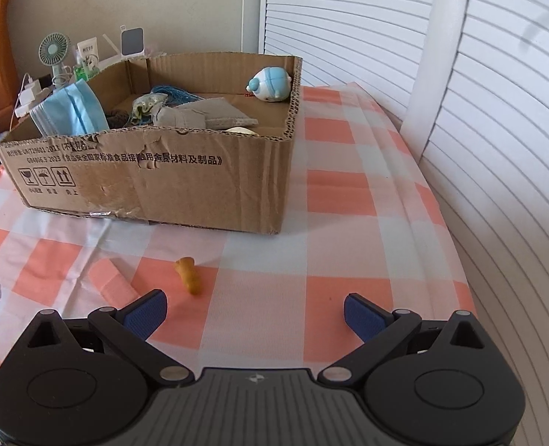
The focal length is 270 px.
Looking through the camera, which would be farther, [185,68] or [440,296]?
[185,68]

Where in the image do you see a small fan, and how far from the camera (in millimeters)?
(54, 55), 479 millimeters

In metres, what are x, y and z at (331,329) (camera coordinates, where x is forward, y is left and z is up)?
(0.144, -0.033, -0.059)

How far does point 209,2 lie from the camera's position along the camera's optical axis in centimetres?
69.8

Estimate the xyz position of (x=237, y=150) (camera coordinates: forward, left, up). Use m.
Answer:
(0.140, 0.019, 0.038)

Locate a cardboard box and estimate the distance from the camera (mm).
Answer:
(177, 186), 161 mm

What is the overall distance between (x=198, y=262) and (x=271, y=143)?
9.1 centimetres

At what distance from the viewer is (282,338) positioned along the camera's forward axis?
0.462 feet

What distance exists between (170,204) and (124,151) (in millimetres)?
47

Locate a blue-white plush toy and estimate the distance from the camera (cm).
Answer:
(271, 84), 29.8 cm

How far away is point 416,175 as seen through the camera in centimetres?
25.6

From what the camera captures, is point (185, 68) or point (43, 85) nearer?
point (185, 68)

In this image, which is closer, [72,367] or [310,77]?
[72,367]

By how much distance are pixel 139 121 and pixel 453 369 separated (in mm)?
320

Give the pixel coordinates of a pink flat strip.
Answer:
(111, 285)

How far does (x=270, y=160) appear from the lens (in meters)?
0.143

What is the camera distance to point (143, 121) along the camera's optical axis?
0.852 ft

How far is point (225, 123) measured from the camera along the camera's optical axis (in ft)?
0.814

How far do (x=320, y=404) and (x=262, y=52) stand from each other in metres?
1.036

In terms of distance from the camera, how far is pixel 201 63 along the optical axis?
319mm

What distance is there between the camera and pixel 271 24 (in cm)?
72.5
